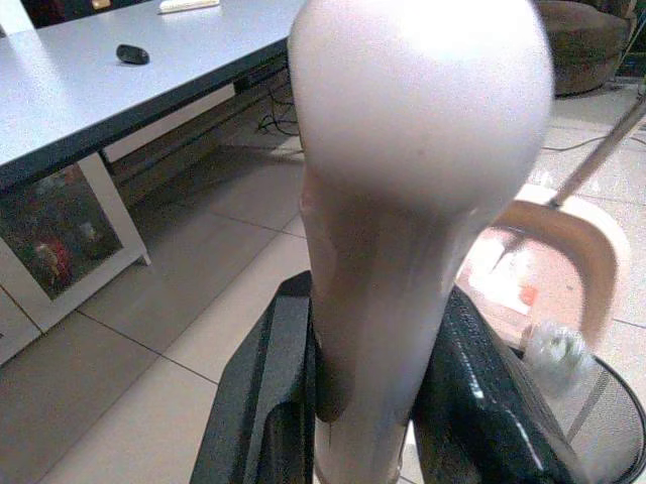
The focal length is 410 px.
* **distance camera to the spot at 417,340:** 5.9 cm
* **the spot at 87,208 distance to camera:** 104.6 cm
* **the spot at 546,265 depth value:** 57.4 cm
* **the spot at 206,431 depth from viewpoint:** 6.2 cm
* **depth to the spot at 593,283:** 54.7 cm
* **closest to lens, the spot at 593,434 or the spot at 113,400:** The spot at 593,434
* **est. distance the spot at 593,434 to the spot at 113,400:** 90.2 cm
